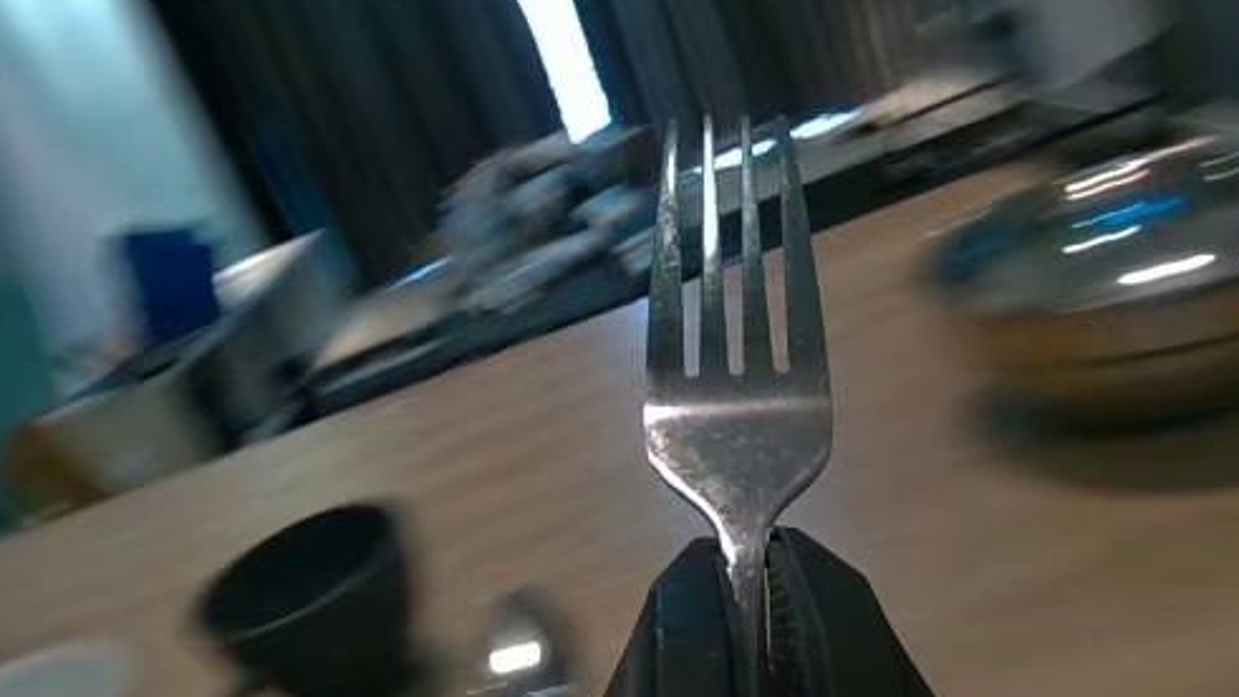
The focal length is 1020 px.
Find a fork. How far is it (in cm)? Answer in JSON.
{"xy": [738, 435], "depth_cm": 12.0}
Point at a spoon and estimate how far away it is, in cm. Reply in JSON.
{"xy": [523, 685], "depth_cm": 35.2}
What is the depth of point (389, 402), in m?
0.83
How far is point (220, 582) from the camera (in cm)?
39.9
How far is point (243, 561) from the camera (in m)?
0.41
